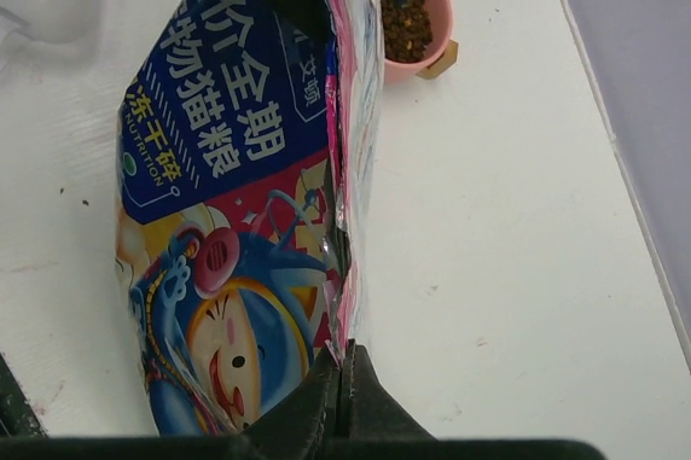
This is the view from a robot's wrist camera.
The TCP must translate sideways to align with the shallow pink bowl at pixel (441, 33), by 3.3 inches to the right.
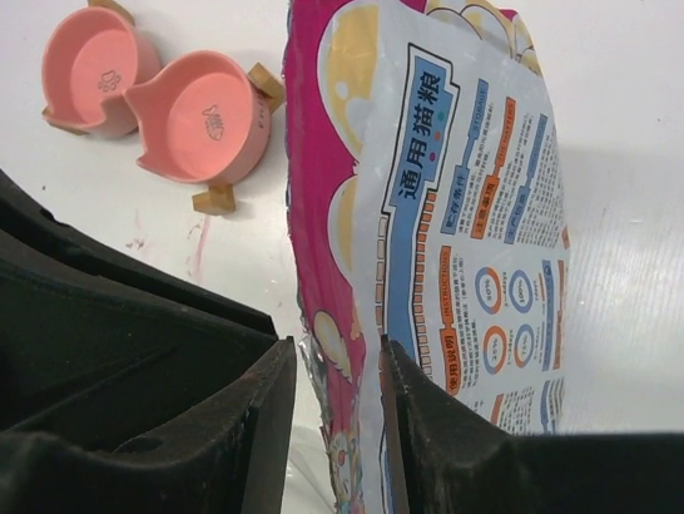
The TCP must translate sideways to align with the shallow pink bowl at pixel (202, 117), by 5.9 inches to the left.
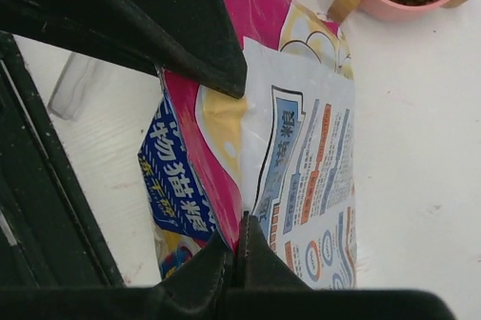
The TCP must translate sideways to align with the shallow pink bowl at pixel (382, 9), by 5.3 inches to the right.
